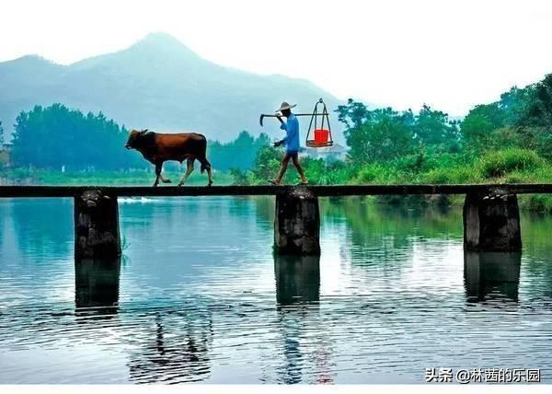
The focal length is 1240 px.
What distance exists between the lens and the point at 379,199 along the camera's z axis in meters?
54.0

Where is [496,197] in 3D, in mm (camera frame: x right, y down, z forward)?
(4497, 9, 25391)

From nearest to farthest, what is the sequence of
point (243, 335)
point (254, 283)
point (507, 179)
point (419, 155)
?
point (243, 335) < point (254, 283) < point (507, 179) < point (419, 155)

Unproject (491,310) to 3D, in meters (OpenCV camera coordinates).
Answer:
(3.09, 1.63, 17.83)

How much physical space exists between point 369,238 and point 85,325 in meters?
16.7

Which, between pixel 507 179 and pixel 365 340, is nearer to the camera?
pixel 365 340

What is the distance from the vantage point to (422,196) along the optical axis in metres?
51.1

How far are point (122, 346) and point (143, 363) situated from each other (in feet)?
3.74

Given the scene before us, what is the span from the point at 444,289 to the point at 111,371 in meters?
8.33

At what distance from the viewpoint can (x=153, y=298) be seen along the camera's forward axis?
64.7 ft

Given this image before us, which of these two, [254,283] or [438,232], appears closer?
[254,283]

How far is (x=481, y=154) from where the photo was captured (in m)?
57.1

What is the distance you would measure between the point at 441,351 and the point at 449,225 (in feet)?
74.2

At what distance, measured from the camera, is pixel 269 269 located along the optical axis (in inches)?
946

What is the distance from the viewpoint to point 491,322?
54.4 ft

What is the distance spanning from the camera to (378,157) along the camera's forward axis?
79.0 meters

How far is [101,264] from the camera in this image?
24.1m

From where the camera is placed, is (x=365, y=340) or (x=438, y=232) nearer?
(x=365, y=340)

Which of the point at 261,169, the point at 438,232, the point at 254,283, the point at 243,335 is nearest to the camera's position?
the point at 243,335

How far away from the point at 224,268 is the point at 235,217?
2023 cm

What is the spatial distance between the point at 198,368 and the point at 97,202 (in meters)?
10.9

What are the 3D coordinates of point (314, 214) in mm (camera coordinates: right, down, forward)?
(770, 343, 25094)

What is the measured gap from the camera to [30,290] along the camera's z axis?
20.9m
